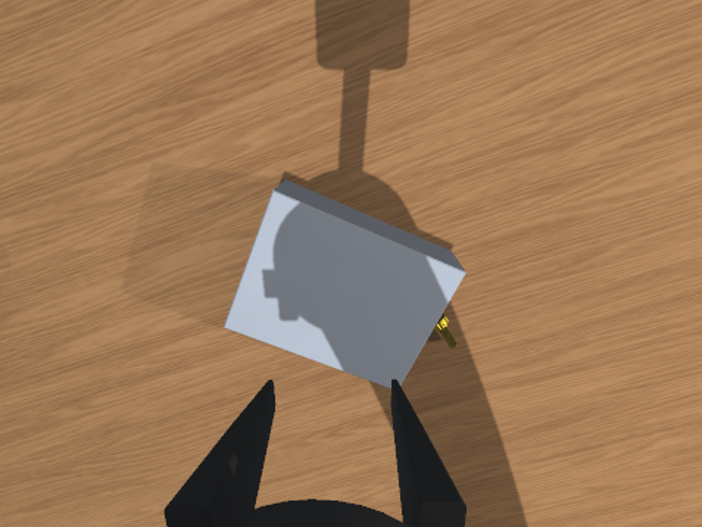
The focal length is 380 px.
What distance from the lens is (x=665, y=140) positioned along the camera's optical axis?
0.234 meters

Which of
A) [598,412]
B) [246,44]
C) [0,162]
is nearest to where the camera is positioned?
[246,44]

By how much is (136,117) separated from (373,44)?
15.1 cm

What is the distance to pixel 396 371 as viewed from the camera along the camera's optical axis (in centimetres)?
25.2

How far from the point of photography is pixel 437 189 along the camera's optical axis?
0.249 m

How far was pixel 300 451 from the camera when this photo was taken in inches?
13.07

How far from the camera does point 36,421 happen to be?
1.070 feet

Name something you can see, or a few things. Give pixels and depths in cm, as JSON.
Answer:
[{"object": "box", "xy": [342, 286], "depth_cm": 23.1}, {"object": "bolt", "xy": [445, 331], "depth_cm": 27.6}]

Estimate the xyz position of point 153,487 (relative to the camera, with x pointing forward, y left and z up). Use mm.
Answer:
(351, 178, -204)

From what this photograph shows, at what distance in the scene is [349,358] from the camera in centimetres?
24.9

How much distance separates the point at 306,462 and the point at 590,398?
0.800 feet

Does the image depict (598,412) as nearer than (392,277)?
No

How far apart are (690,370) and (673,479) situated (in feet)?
0.384

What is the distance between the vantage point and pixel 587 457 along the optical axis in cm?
32.8

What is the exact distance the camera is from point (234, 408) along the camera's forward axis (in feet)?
1.039

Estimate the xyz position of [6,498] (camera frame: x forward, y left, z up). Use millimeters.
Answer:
(359, 317, -216)

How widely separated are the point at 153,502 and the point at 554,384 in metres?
0.370
